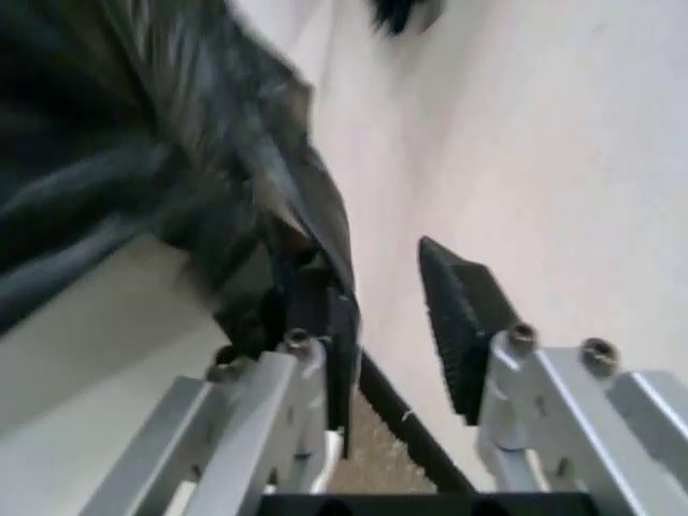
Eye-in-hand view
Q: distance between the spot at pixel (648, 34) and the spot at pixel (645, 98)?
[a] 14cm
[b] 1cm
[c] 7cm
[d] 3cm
d

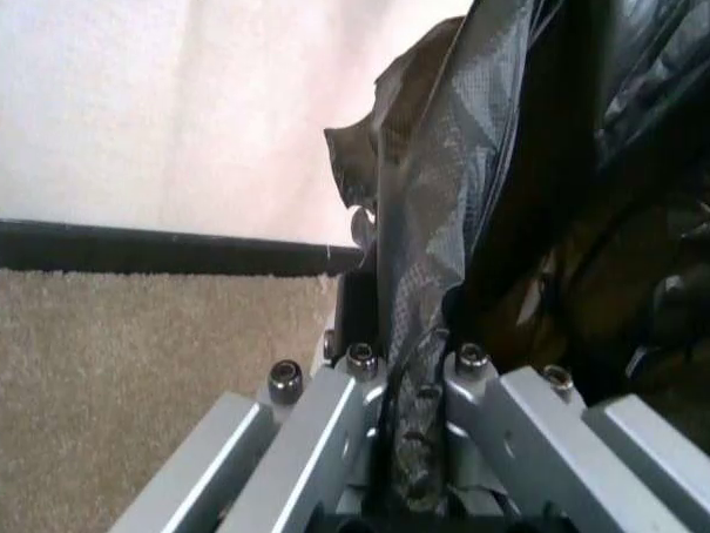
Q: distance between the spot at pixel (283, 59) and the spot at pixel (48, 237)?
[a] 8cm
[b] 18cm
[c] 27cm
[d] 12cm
c

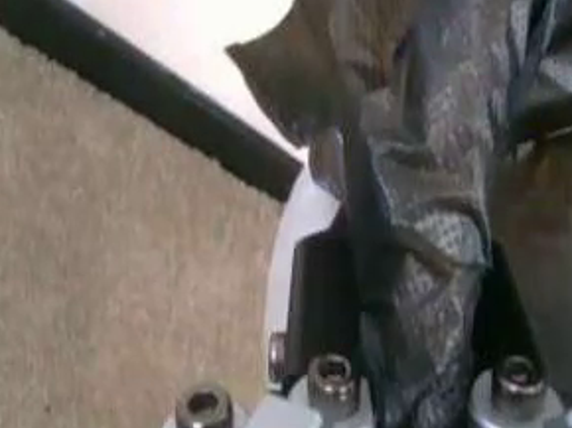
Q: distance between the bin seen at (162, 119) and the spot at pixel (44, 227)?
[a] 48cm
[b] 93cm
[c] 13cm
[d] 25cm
c

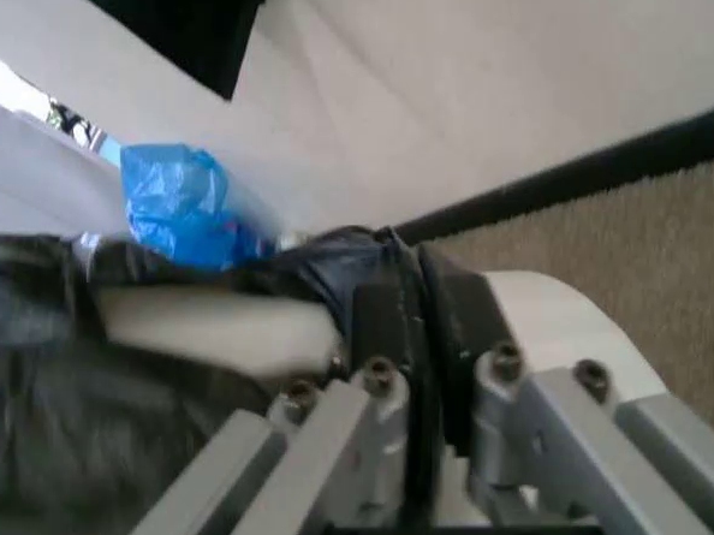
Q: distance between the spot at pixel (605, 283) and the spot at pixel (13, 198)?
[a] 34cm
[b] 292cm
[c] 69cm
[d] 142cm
d

